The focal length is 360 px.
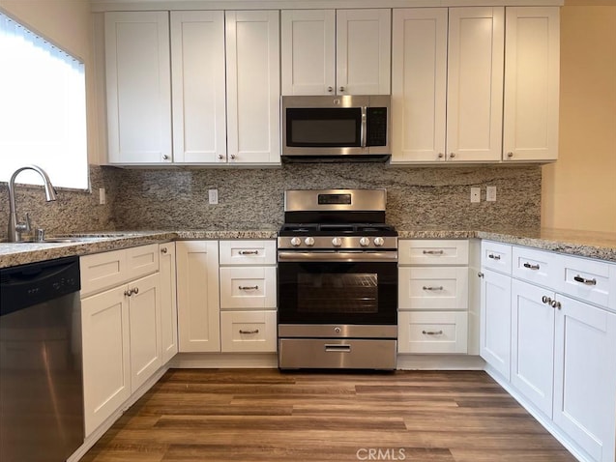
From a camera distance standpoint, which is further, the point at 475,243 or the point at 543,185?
the point at 543,185

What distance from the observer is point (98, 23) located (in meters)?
2.41

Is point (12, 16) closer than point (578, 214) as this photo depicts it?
Yes

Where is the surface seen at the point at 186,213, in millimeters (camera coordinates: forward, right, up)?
(2784, -936, 138)

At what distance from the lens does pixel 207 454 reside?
1526 mm

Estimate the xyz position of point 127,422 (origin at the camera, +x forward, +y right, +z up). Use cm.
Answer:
(175, -87, -92)

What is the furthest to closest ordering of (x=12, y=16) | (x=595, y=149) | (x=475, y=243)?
(x=595, y=149) → (x=475, y=243) → (x=12, y=16)

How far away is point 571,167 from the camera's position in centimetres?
270

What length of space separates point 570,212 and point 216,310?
2.66 m

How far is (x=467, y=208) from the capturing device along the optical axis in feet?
8.98

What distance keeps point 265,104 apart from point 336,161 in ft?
2.16

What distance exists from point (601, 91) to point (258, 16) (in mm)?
2520

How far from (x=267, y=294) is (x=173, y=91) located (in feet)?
4.89

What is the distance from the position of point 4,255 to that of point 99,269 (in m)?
0.46

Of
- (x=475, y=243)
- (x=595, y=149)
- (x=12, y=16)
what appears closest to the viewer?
(x=12, y=16)

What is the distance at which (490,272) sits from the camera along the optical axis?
2.09m

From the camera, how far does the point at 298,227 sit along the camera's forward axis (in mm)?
2479

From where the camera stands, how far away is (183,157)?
247 cm

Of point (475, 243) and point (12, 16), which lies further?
point (475, 243)

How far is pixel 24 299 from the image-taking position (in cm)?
113

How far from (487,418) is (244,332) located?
1.42m

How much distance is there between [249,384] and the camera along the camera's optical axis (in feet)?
7.04

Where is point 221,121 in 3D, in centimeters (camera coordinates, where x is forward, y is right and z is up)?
(243, -58, 74)
